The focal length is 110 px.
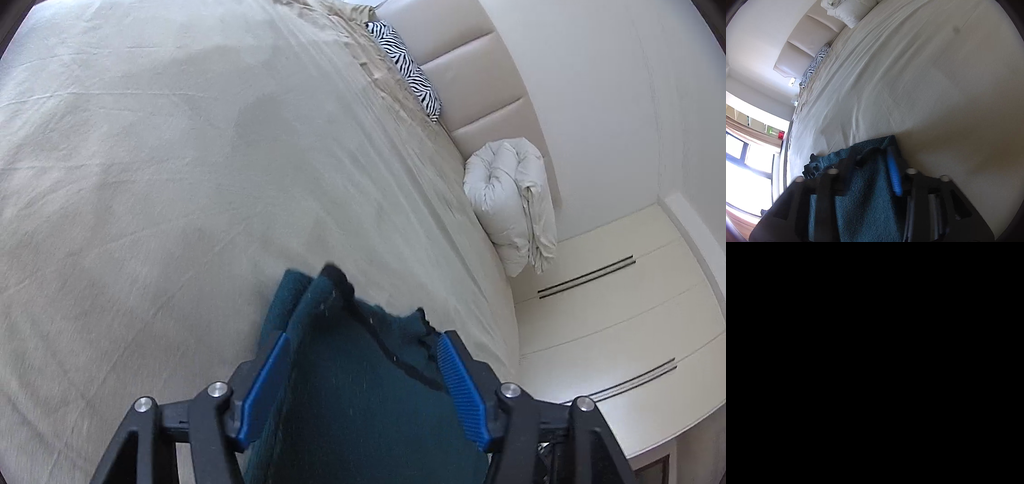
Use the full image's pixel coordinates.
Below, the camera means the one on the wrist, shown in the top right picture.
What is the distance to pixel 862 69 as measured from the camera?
290 millimetres

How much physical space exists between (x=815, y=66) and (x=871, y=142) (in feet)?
4.864

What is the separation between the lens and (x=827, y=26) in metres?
1.077

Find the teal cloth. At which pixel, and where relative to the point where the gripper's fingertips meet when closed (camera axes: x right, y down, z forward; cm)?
[867,195], offset (-0.8, 6.2, 0.2)

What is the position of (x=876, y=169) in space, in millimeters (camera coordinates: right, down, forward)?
(5, 63, 140)

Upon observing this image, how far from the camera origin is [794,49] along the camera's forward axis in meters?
1.252

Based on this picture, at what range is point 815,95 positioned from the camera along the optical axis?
590 millimetres

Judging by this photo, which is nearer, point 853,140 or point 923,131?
point 923,131

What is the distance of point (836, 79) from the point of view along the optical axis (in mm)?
413

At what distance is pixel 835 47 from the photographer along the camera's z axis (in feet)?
2.792

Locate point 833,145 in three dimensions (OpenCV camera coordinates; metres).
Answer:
(-0.093, 0.058, 0.263)

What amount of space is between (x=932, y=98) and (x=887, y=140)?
0.081 m

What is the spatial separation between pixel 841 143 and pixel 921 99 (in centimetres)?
18.2

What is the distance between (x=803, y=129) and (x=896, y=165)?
604 mm

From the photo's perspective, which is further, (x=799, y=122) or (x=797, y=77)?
(x=797, y=77)

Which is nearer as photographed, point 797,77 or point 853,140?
point 853,140

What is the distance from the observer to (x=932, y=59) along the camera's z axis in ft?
0.487

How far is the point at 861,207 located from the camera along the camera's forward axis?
0.124 metres
